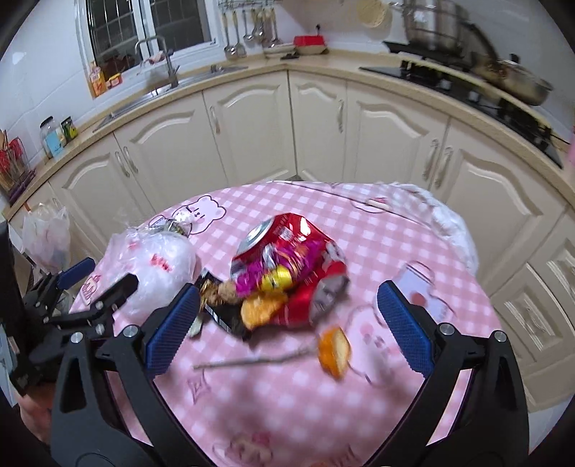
Question: What is the distance between the camera and the point at (372, 140)? Roughly is fine. Answer in a sentence.
Answer: It's about 72 cm away.

Question: How far from the camera would you say the point at (300, 300) is? Roughly is fine. Tell me briefly.
Answer: Close to 16 cm.

Question: What's the 3D distance the point at (228, 211) to the point at (391, 157)? Roughly is fine. Answer in a sentence.
Answer: It's about 61 cm.

